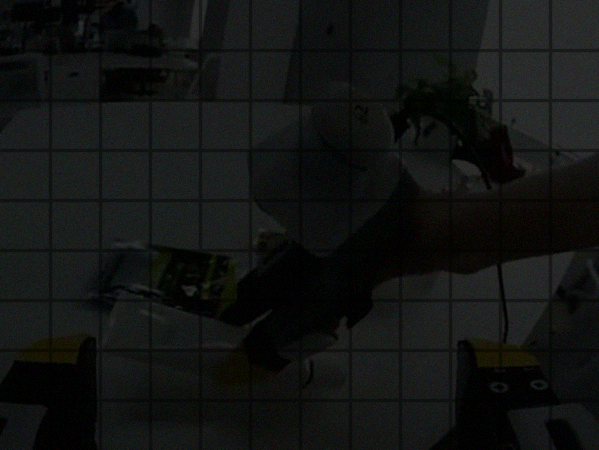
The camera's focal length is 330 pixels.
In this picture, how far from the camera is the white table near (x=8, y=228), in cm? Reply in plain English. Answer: It's roughly 32.1 centimetres from the lens.
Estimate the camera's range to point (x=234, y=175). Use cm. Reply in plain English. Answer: Somewhere near 60.4 centimetres.
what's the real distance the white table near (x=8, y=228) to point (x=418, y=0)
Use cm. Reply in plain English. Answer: The distance is about 322.3 centimetres.
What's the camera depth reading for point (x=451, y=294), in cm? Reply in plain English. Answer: It's 41.7 centimetres away.
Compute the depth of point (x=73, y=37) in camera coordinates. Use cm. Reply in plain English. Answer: That's 288.5 centimetres.
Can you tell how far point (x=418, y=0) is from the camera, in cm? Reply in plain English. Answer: The camera is 232.1 centimetres from point (x=418, y=0).
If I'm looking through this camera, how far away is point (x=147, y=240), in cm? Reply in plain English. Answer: Roughly 38.7 centimetres from the viewpoint.
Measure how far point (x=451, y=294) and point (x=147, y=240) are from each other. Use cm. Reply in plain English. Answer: I get 41.3 centimetres.
